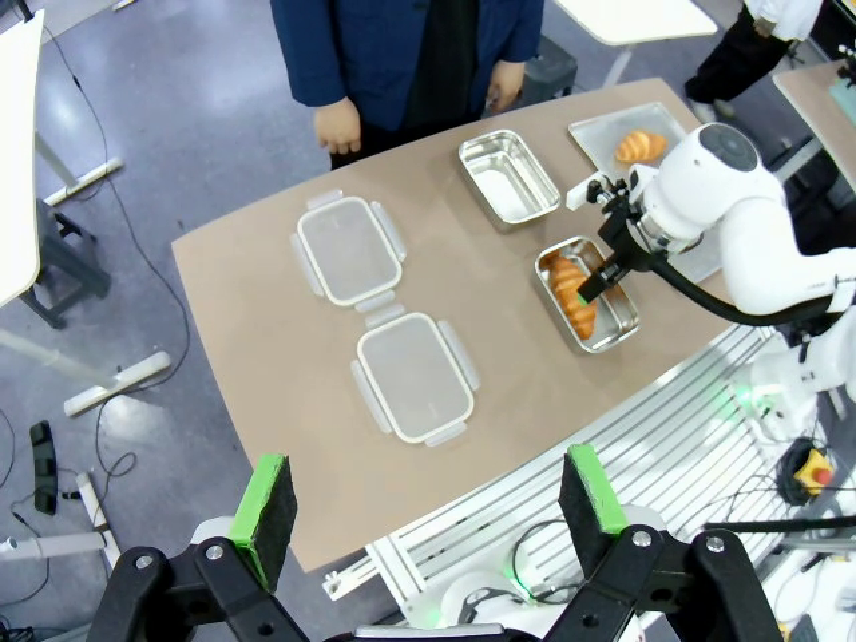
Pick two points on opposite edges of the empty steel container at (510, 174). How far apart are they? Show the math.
True size ≈ 18.2 cm
Edges: (481, 135), (535, 218)
Apparent size = √((535 - 481)² + (218 - 135)²) = 99 px
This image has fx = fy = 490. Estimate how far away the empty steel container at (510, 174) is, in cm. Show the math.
Distance = focal length × true size / apparent size = 490 × 18.2 / 99 = 90.1 cm
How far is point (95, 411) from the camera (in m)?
1.50
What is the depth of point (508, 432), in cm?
72.7
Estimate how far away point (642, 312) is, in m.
0.82
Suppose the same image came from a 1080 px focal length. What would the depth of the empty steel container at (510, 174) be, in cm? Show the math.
Distance = focal length × true size / apparent size = 1080 × 18.2 / 99 = 198.5 cm
